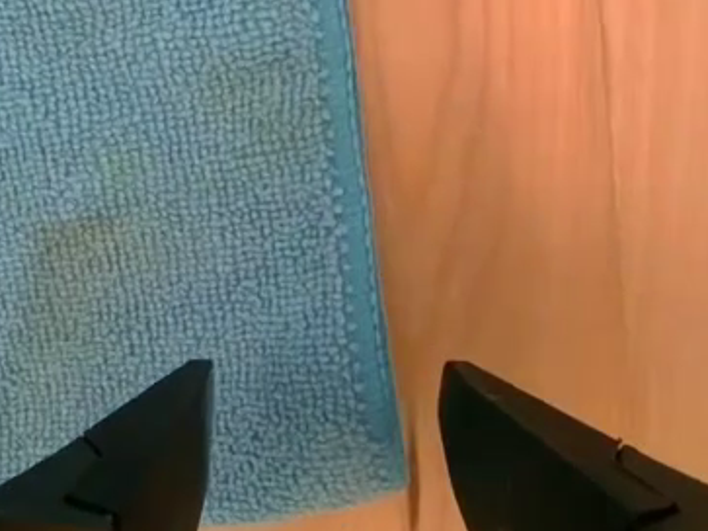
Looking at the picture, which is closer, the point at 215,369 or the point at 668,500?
the point at 668,500

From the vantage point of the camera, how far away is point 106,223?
119 mm

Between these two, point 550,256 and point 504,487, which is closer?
point 504,487

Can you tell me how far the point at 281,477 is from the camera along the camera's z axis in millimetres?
126

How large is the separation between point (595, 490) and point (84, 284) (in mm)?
96

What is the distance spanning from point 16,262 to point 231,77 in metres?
0.056

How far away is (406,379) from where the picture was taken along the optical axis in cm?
12.5

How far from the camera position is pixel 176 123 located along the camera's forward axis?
117mm

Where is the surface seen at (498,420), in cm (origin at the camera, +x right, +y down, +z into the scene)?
(1.8, 2.0, 8.5)

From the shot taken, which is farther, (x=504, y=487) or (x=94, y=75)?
(x=94, y=75)

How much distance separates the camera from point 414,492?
5.02 inches

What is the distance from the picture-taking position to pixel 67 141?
117 mm

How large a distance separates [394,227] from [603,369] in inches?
1.88

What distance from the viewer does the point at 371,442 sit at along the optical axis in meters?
0.126

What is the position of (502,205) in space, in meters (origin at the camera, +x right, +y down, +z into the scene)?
(0.027, -0.011, 0.121)

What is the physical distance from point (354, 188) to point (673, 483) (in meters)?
0.071

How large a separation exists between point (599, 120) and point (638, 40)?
1.5cm

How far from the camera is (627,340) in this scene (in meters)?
0.125

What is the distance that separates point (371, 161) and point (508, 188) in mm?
25

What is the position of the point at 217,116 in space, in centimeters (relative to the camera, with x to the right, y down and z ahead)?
(-2.6, -2.8, 11.7)

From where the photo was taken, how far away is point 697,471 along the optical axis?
0.420 ft
